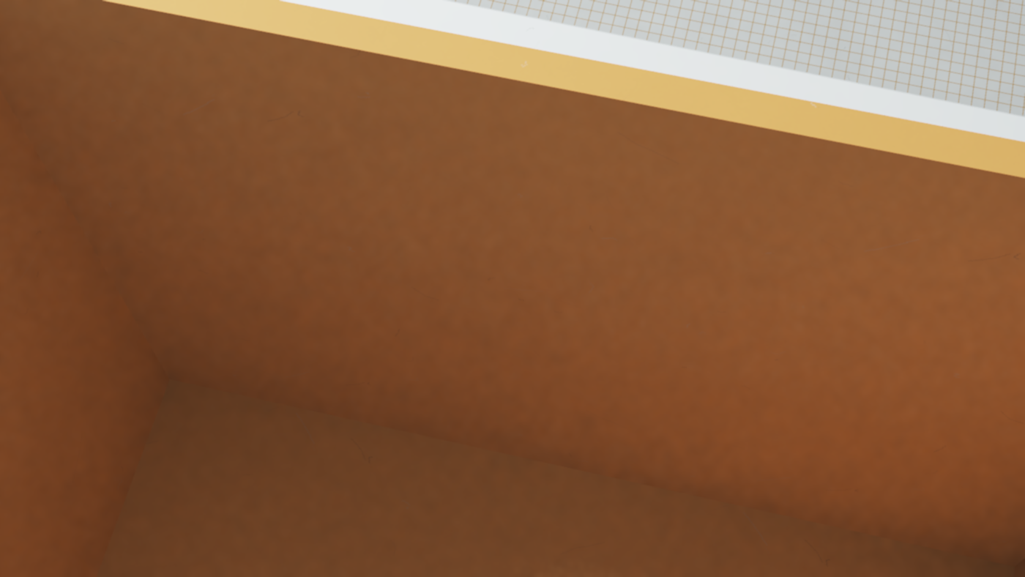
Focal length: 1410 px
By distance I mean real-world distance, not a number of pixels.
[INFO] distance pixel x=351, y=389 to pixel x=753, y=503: 5.3 in
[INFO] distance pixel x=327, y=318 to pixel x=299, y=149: 3.6 in
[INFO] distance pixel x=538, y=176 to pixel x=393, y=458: 7.4 in
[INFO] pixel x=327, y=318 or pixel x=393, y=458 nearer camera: pixel x=327, y=318
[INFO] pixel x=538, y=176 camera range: 11.9 in
